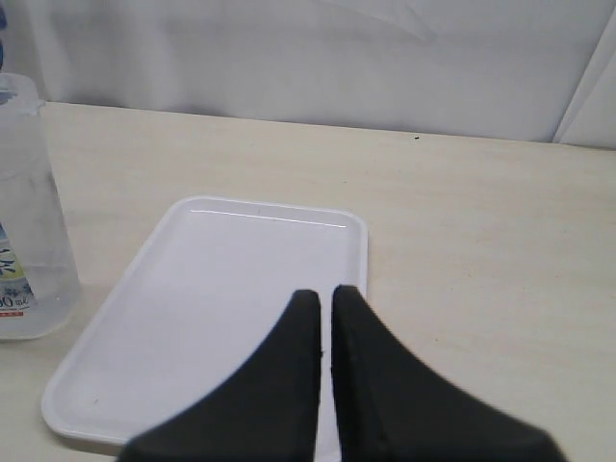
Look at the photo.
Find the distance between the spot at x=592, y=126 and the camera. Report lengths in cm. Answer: 66.0 centimetres
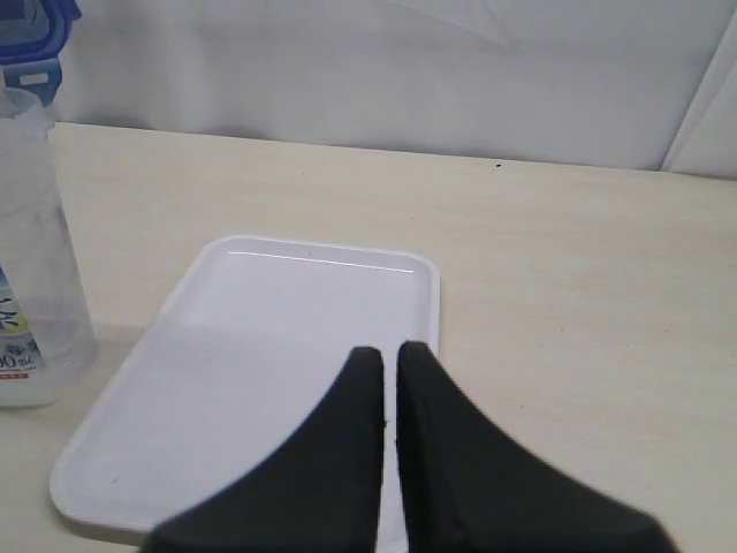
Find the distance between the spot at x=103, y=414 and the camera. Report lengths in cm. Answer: 34.4 centimetres
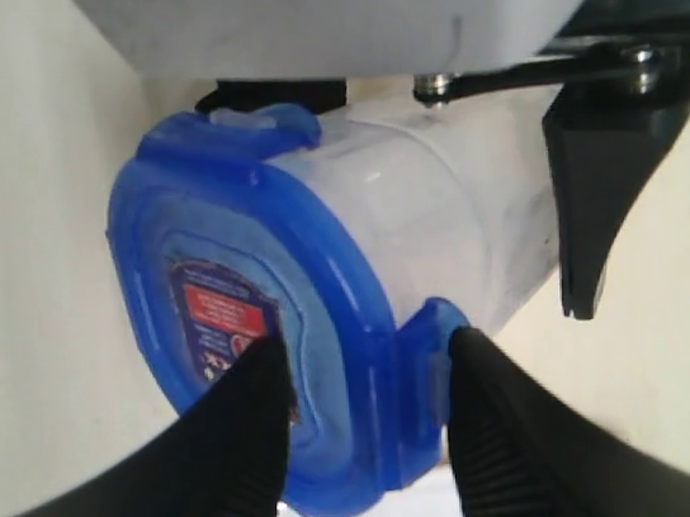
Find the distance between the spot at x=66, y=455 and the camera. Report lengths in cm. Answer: 24.5 centimetres
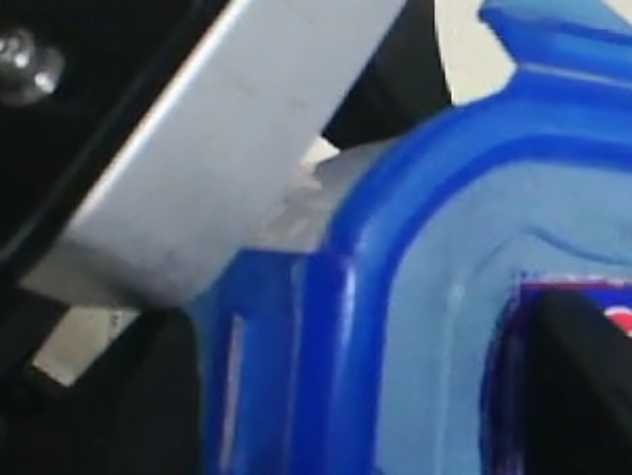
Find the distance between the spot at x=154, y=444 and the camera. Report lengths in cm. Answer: 8.9 centimetres
